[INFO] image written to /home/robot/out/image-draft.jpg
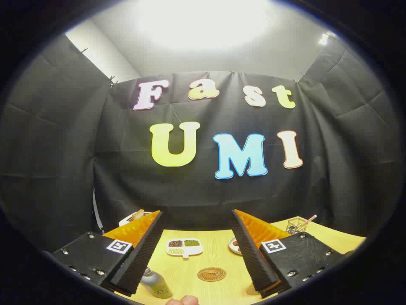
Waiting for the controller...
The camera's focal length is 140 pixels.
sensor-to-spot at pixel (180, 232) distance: 641mm
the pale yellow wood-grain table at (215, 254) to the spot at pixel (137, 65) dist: 2712mm
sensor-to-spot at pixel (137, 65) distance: 1650mm
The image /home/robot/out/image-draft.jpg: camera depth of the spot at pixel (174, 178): 764mm
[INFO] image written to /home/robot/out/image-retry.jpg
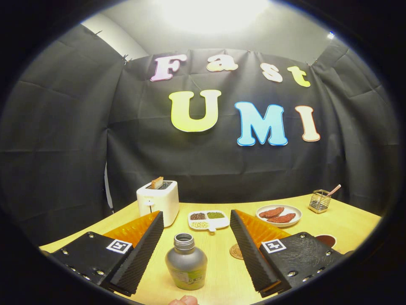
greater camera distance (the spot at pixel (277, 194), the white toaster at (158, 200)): The spot at pixel (277, 194)
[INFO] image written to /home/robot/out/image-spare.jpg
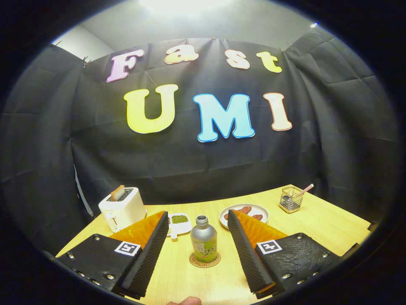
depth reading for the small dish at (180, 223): 486mm
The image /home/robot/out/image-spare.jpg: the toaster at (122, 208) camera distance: 368mm
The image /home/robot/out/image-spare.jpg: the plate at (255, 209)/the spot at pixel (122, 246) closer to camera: The spot at pixel (122, 246)
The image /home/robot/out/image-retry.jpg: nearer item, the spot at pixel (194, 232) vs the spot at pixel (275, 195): The spot at pixel (194, 232)
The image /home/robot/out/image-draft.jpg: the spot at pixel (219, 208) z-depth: 733mm
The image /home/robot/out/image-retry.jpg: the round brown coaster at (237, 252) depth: 264mm
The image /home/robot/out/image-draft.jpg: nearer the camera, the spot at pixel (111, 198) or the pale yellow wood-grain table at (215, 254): The pale yellow wood-grain table at (215, 254)
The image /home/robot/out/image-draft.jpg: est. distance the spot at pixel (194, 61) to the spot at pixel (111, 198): 2191mm
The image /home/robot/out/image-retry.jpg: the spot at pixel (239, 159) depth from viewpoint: 750mm
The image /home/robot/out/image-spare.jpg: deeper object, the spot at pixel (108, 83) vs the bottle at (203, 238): The spot at pixel (108, 83)
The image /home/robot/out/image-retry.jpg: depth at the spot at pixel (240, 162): 748mm
